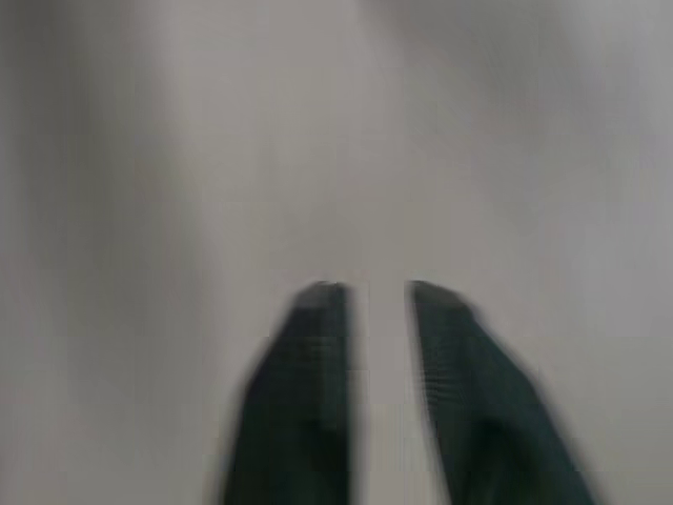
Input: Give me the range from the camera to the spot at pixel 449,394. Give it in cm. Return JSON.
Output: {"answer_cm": 6.8}
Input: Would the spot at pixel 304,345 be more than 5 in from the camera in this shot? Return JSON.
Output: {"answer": false}
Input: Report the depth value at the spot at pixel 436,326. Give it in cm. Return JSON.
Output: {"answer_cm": 7.6}
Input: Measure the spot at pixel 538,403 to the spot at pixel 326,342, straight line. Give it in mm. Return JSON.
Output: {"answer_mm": 35}
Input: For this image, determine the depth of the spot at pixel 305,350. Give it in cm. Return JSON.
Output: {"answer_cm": 6.9}
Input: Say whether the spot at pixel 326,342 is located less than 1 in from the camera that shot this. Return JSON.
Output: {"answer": false}
